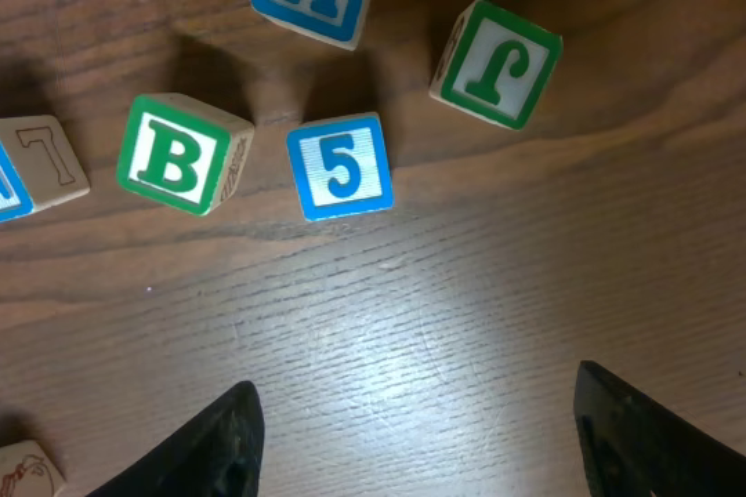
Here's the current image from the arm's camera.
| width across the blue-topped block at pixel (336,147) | 1.2 inches |
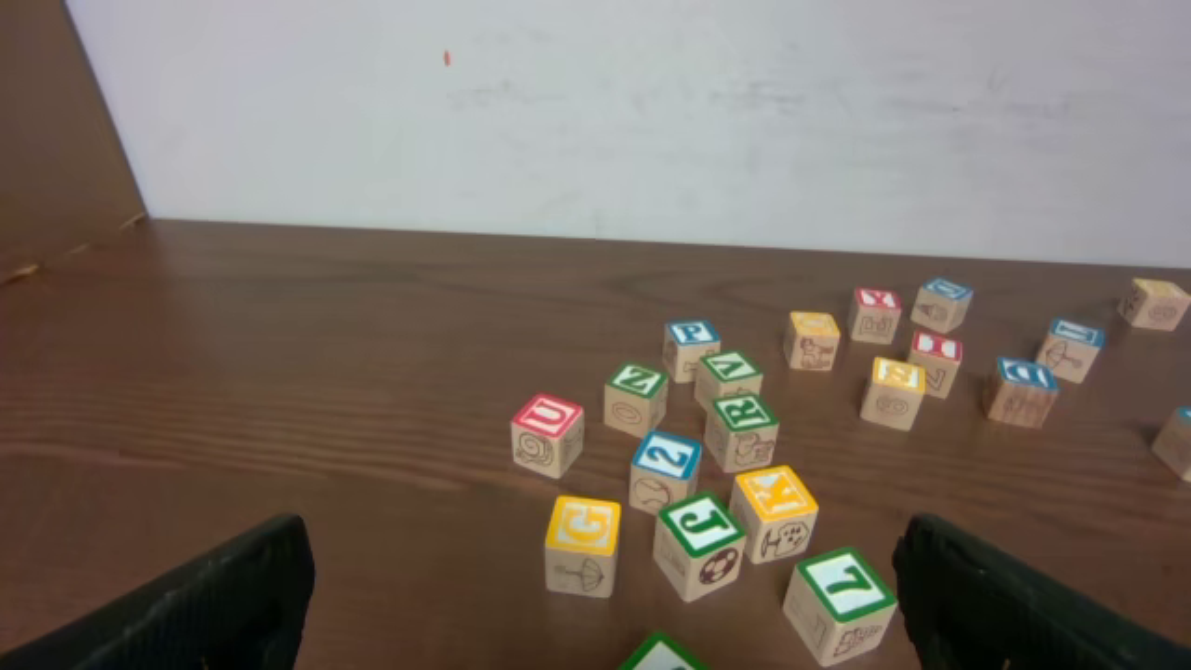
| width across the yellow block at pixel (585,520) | 1.1 inches |
